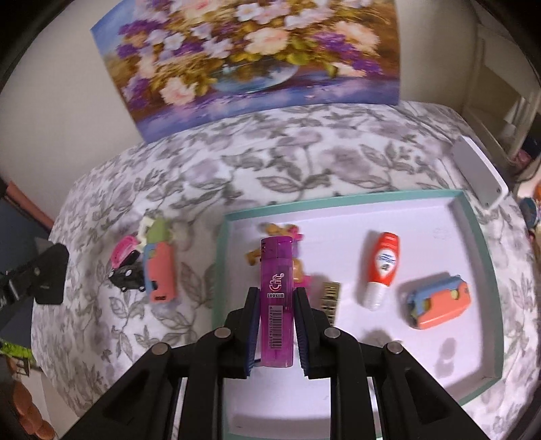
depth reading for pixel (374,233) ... 20.5 centimeters
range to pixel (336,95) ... 31.5 centimeters
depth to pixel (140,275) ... 22.0 centimeters
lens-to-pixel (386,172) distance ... 23.9 centimeters
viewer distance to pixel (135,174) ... 36.7 centimeters
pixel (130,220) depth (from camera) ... 29.5 centimeters
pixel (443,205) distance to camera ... 19.7 centimeters
